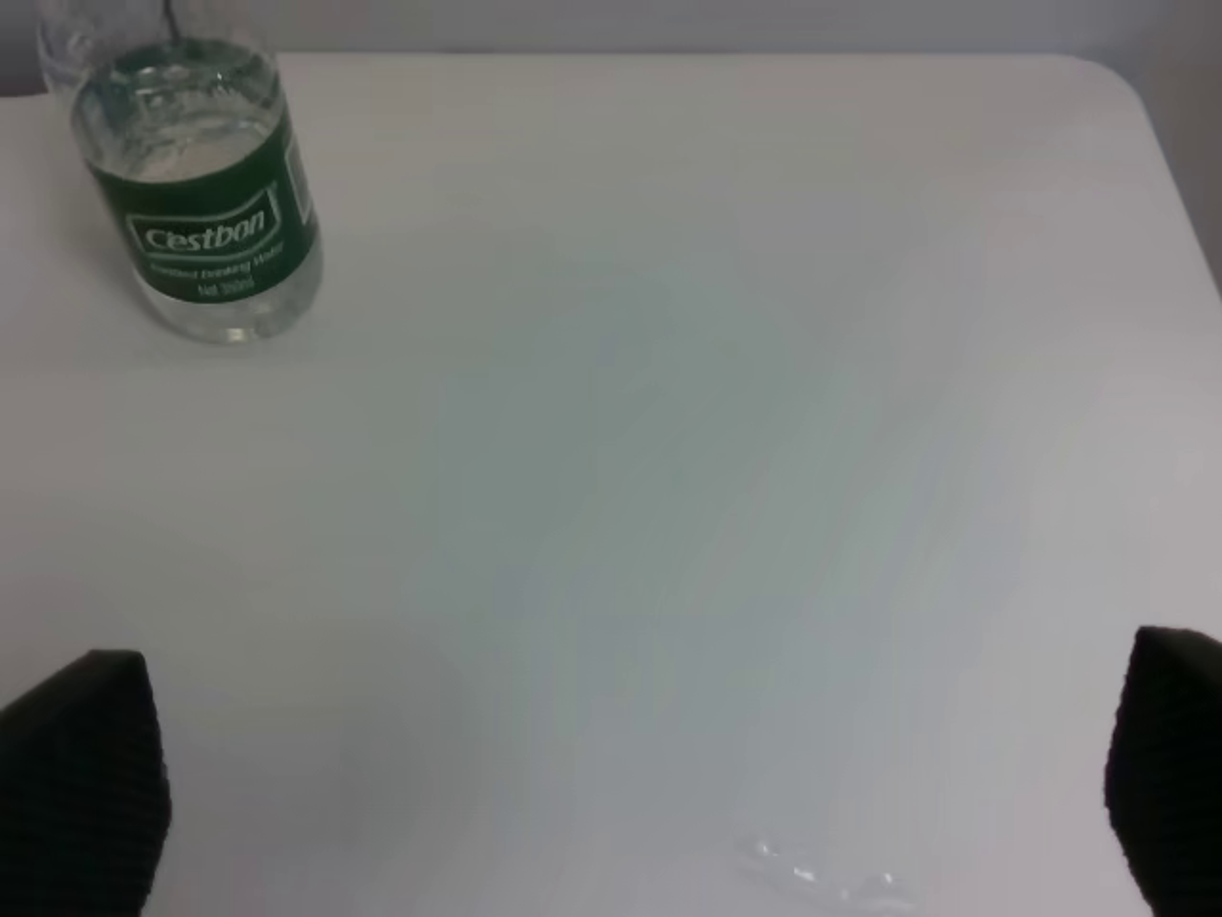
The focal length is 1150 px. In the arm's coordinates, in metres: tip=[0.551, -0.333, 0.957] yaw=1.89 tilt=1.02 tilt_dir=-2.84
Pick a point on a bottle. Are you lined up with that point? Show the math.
Bottle: at (167, 85)
Spot straight below the gripper: below the image
Offset right in the image ≈ -0.121 m
Offset up in the image ≈ 0.224 m
Image right, in the arm's axes = (cos(yaw), sin(yaw)) = (cos(1.89), sin(1.89)) = (-0.314, 0.949)
Image up, in the arm's axes = (-sin(yaw), cos(yaw)) = (-0.949, -0.314)
Move = offset right × image right + offset up × image up = -0.121 × (-0.314, 0.949) + 0.224 × (-0.949, -0.314) = (-0.175, -0.185) m
Goal = tip + move = (0.551, -0.333) + (-0.175, -0.185) = (0.376, -0.518) m
Length of the move = √((-0.175)² + (-0.185)²) = 0.255 m
Lined up (within 0.02 m)? 0.255 ≥ 0.02, so no
